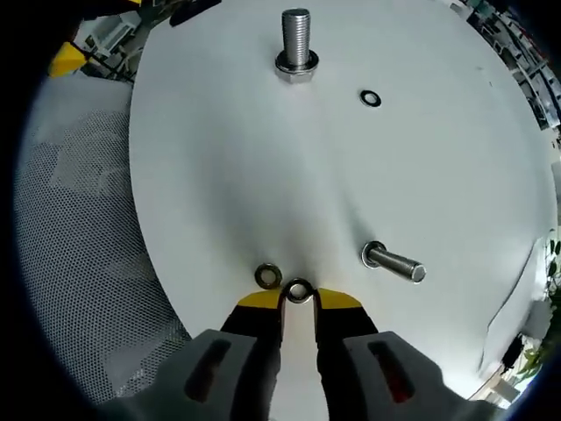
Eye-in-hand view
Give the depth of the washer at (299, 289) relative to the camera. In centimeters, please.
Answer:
In camera coordinates, the washer at (299, 289) has a depth of 12.3 centimeters.
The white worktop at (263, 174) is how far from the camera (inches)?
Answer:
Looking through the camera, the white worktop at (263, 174) is about 5.1 inches away.
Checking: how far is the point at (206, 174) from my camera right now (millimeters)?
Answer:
The point at (206, 174) lies at roughly 131 millimeters from the camera.
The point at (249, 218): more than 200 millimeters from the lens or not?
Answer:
no
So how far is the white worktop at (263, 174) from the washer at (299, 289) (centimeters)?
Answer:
The vector from the white worktop at (263, 174) to the washer at (299, 289) has a length of 8.6 centimeters.
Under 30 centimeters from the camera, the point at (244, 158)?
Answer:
yes
